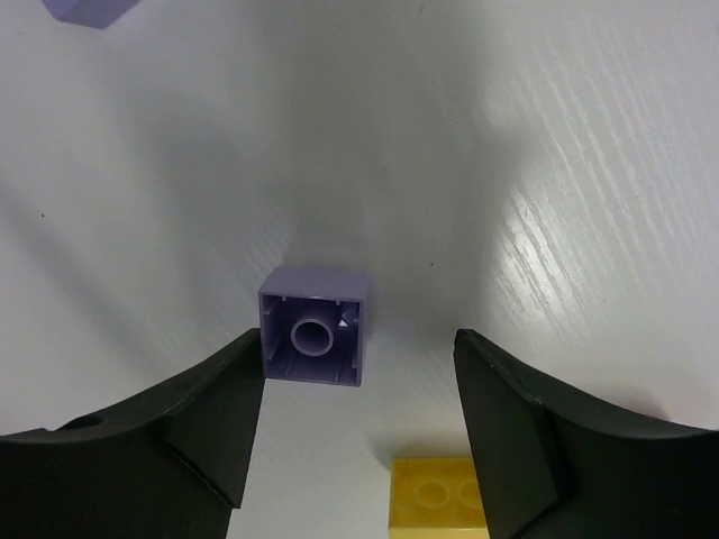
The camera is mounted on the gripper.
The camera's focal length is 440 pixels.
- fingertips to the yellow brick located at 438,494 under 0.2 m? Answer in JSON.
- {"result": true}
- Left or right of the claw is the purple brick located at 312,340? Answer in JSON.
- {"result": "left"}
